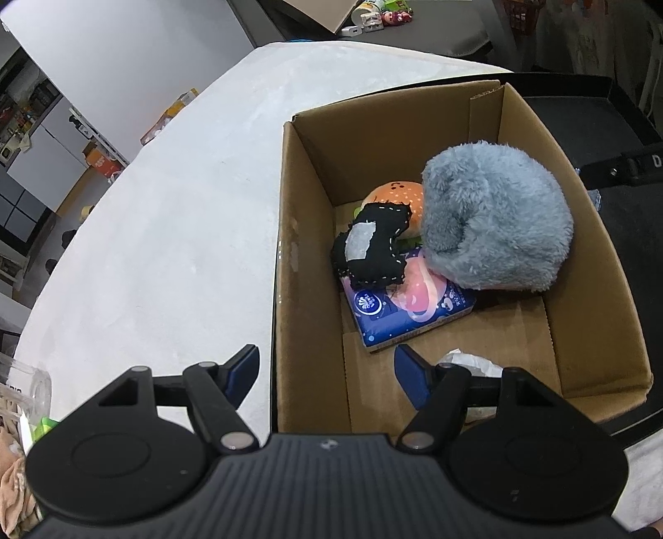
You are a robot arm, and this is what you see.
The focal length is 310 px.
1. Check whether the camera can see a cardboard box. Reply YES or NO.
YES
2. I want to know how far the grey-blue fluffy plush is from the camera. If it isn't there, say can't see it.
116 mm
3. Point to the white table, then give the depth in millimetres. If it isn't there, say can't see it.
(166, 232), 344 mm
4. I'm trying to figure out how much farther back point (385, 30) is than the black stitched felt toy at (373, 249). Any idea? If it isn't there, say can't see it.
328 mm
